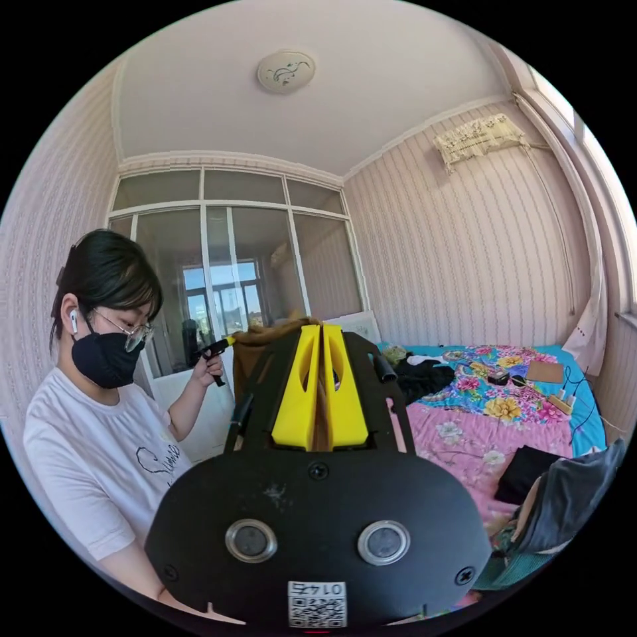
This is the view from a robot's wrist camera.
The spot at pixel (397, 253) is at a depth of 200.7 centimetres.
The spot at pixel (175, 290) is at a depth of 138.7 centimetres.
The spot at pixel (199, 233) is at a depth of 144.0 centimetres.
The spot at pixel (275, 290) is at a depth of 190.2 centimetres.
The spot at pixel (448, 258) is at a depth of 155.5 centimetres.
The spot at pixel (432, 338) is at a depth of 188.4 centimetres.
